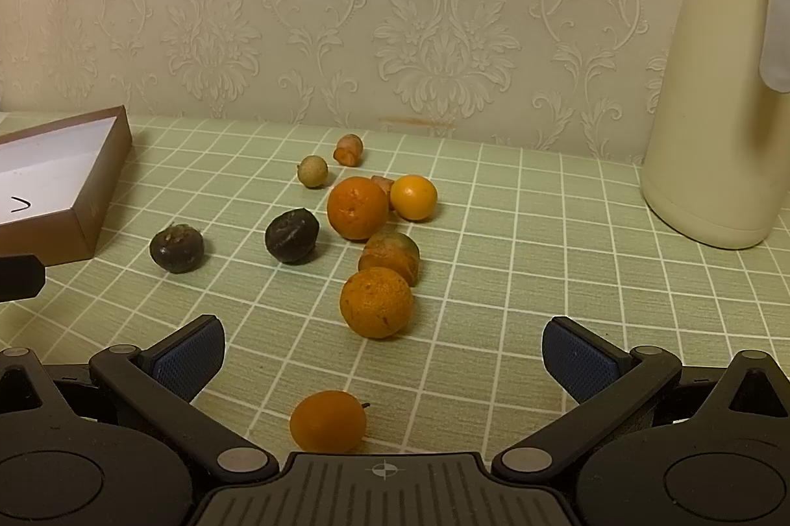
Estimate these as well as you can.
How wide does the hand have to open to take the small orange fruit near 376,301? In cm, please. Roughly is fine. approx. 4 centimetres
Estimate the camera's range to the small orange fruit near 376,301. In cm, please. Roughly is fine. approx. 25 centimetres
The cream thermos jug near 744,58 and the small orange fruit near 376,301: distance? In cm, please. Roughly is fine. approx. 28 centimetres
